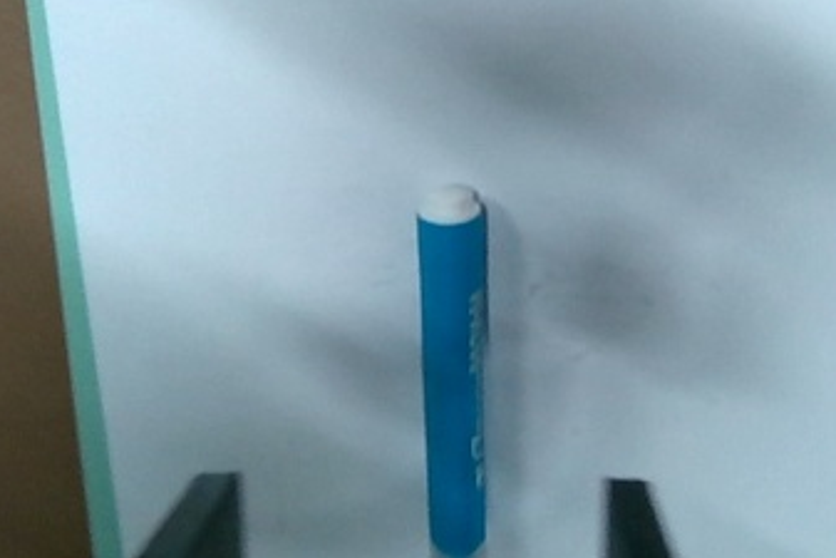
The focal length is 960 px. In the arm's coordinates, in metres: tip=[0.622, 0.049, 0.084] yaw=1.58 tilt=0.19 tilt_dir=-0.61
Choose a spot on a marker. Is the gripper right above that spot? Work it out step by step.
Marker: pixel (455, 373)
Going straight down, the gripper lands at: (477, 342)
Offset right in the image ≈ -0.006 m
Offset up in the image ≈ -0.008 m
Image right, in the arm's axes = (cos(yaw), sin(yaw)) = (cos(1.58), sin(1.58)) = (-0.009, 1.000)
Image up, in the arm's axes = (-sin(yaw), cos(yaw)) = (-1.000, -0.009)
Move = offset right × image right + offset up × image up = -0.006 × (-0.009, 1.000) + (-0.008) × (-1.000, -0.009) = (0.008, -0.006) m
Goal = tip + move = (0.622, 0.049) + (0.008, -0.006) = (0.630, 0.043) m
Distance to move = √(0.008² + (-0.006)²) = 0.010 m
Lined up (within 0.02 m)? 0.010 < 0.02, so yes
